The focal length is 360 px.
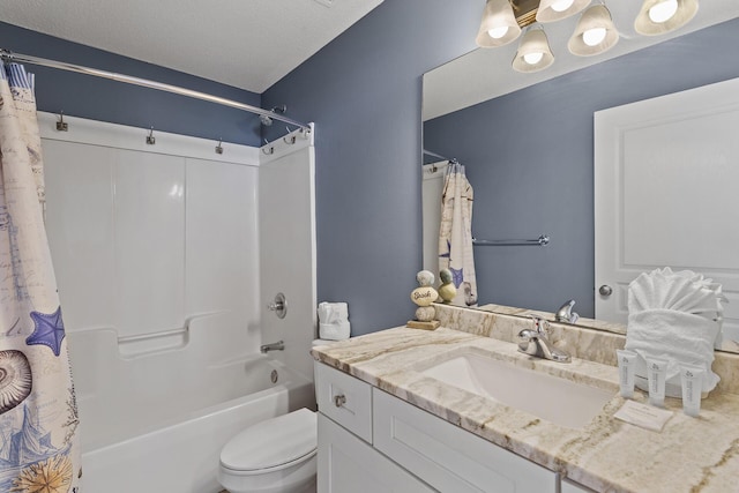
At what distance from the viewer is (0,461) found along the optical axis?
1108 mm

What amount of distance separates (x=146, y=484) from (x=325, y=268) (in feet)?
3.99

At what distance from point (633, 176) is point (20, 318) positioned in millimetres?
1891

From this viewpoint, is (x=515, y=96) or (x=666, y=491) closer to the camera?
(x=666, y=491)

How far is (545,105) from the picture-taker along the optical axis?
1134mm

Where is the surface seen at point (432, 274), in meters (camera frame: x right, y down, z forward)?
(0.25, 0.11, 1.43)

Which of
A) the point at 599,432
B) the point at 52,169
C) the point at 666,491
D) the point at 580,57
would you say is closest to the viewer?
the point at 666,491

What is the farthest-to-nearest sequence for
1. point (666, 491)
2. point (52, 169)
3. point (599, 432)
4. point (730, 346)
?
point (52, 169) → point (730, 346) → point (599, 432) → point (666, 491)

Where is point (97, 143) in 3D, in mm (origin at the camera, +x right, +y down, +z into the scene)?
(-1550, -586, 2035)

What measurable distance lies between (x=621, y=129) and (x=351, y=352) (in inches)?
38.7

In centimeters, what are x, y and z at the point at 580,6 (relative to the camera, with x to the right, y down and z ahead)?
(59, -67, 100)

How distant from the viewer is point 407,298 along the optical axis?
1566 mm

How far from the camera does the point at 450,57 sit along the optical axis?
1.37 meters

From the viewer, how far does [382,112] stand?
166cm

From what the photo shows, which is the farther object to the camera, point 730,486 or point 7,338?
point 7,338

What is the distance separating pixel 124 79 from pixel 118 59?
0.79 meters

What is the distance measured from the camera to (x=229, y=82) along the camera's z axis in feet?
8.25

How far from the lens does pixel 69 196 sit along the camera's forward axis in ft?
6.48

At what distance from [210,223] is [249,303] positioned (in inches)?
24.8

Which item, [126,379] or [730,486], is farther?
[126,379]

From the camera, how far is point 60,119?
1915 millimetres

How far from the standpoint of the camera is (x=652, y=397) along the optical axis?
2.36ft

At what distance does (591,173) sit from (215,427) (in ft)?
5.89
